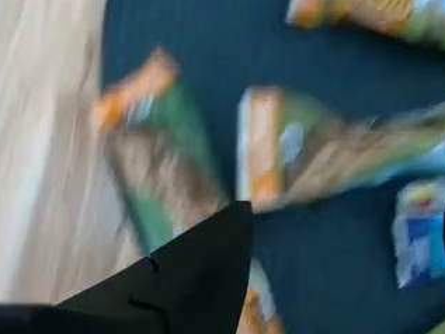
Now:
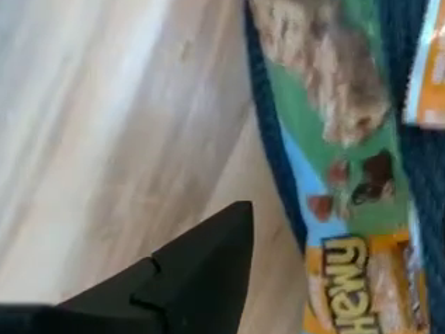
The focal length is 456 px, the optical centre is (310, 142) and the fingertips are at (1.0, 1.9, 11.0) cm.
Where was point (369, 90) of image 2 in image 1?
[203, 189]
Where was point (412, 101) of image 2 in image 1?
[242, 189]
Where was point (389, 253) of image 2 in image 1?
[248, 306]
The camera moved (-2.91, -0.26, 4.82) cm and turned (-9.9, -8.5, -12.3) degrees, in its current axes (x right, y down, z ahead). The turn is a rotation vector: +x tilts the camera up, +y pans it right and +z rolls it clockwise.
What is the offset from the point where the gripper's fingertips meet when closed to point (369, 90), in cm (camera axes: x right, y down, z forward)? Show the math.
In image 1: (203, 189)
Lens distortion: small
Without the rotation = (203, 189) rotated by (9.9, 8.5, 12.3) degrees = (273, 94)
Disparity in x = 273 - 369 = -96 px
Pixels from centre = 273 - 310 = -37 px
Depth = (focal length * move right - pixels from centre * move ahead) / disparity = (456 * (-2.91) - (-37) * 4.82) / (-96) = (-1326.96 - (-178.34)) / (-96) = -1148.62 / (-96) = 12.0 cm
Right of the camera = (x - centre x) * depth / focal length = (369 - 310) * 12.0 / 456 = 1.6 cm
Down from the camera = (y - centre y) * depth / focal length = (90 - 142) * 12.0 / 456 = -1.4 cm
From the fingertips = (right, down, depth) - fingertips = (1.6, -1.4, 12.0) - (1.0, 1.9, 11.0) = (0.6, -3.3, 1.0) cm
If I closed now, would that point be between the fingertips? no
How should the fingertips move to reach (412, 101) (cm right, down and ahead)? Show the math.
In image 1: (242, 189)
Lens distortion: small
Without the rotation = (242, 189) rotated by (9.9, 8.5, 12.3) degrees = (310, 102)
Disparity in x = 310 - 412 = -102 px
Pixels from centre = 310 - 310 = 0 px
Depth = (focal length * move right - pixels from centre * move ahead) / disparity = (456 * (-2.91) - 0 * 4.82) / (-102) = (-1326.96 - 0) / (-102) = -1326.96 / (-102) = 13.0 cm
Right of the camera = (x - centre x) * depth / focal length = (412 - 310) * 13.0 / 456 = 2.9 cm
Down from the camera = (y - centre y) * depth / focal length = (101 - 142) * 13.0 / 456 = -1.2 cm
From the fingertips = (right, down, depth) - fingertips = (2.9, -1.2, 13.0) - (1.0, 1.9, 11.0) = (1.9, -3.1, 2.0) cm
If I closed now, would that point be between the fingertips? no
